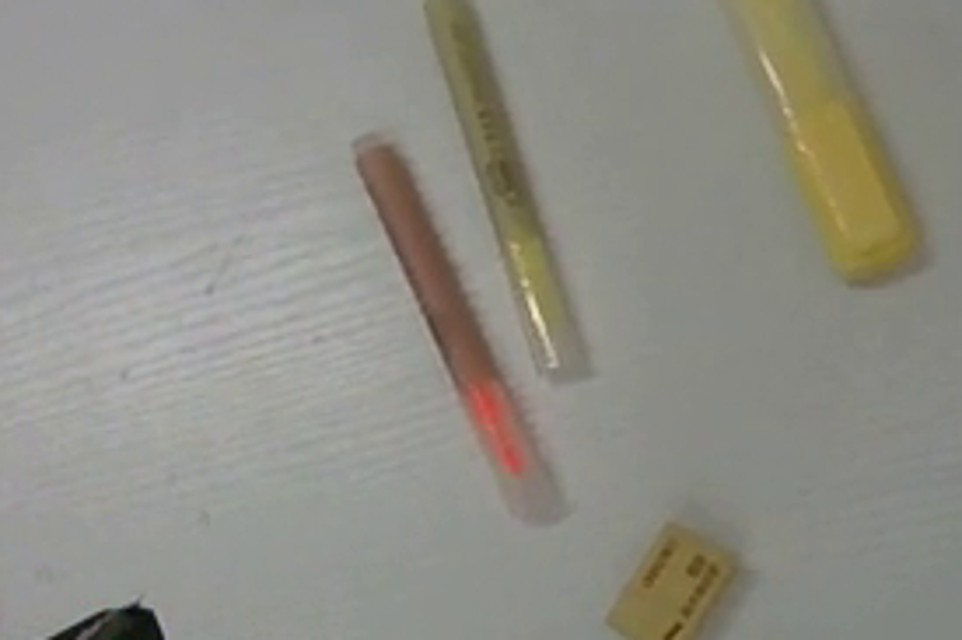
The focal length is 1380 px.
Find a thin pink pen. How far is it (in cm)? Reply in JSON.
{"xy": [456, 320], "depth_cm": 38.4}
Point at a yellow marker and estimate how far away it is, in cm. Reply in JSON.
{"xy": [809, 92], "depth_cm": 36.7}
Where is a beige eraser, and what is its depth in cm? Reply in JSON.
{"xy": [669, 592], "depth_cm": 36.2}
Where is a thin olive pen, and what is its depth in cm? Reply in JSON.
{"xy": [501, 180], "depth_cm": 38.3}
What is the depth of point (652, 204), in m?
0.38
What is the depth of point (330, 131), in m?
0.40
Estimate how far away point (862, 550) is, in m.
0.36
